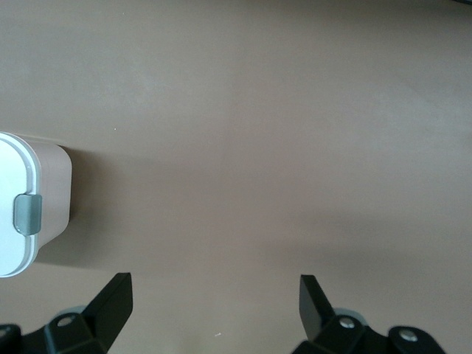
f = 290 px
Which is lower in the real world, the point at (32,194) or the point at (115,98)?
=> The point at (115,98).
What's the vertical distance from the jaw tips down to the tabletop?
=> Approx. 425 mm.
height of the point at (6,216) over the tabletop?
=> Approx. 160 mm.
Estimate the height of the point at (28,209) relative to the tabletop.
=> Approx. 155 mm.
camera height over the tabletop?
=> Approx. 578 mm.
